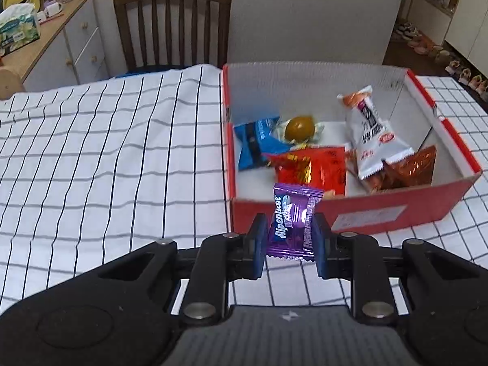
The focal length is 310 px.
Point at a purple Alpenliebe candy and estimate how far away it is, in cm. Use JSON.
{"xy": [288, 239], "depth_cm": 14.5}
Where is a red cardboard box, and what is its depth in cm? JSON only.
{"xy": [259, 90], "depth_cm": 40.9}
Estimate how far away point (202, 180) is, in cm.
37.4
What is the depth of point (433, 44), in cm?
241.9
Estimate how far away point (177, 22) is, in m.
1.014
